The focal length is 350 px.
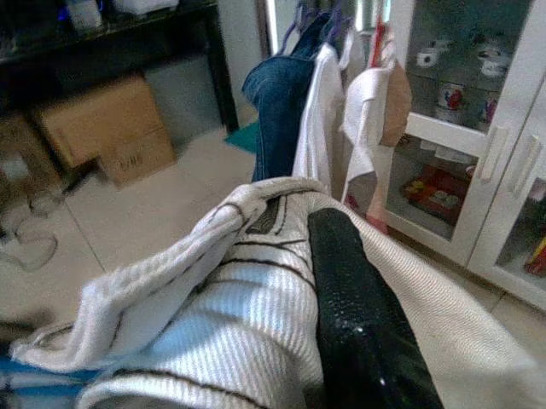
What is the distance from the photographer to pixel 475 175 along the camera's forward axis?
2.734 feet

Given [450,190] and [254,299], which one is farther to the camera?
[450,190]

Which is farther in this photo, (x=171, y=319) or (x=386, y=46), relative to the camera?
(x=386, y=46)

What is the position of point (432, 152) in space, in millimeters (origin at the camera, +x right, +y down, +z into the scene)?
(443, -128, 945)

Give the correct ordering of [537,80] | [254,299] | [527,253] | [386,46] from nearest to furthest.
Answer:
[254,299], [386,46], [537,80], [527,253]

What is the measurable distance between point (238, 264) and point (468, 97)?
97.7cm

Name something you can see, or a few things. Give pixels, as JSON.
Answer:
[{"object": "white cloth", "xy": [222, 314]}]

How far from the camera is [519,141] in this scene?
2.364 ft

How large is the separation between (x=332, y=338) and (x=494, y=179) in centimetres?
90.4

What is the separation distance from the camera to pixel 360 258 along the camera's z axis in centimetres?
7.0

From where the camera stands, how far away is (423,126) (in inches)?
34.78

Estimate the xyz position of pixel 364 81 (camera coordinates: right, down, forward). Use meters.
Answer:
(0.096, -0.122, 0.357)

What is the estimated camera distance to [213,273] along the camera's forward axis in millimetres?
67

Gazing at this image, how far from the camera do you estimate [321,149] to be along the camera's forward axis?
0.398 metres

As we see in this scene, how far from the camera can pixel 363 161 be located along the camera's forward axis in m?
0.344

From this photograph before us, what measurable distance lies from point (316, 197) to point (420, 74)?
3.078ft

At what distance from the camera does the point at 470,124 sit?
86.3 cm

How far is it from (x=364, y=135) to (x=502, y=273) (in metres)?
0.819
